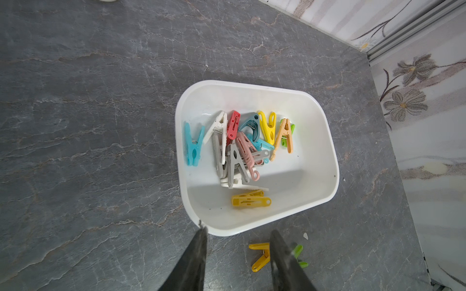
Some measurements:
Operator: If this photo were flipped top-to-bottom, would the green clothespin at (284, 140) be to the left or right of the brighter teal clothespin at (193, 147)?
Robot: Right
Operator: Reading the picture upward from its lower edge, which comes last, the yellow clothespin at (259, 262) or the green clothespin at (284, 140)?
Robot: The green clothespin
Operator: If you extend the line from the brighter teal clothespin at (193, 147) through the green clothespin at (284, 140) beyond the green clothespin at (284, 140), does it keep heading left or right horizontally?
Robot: Right
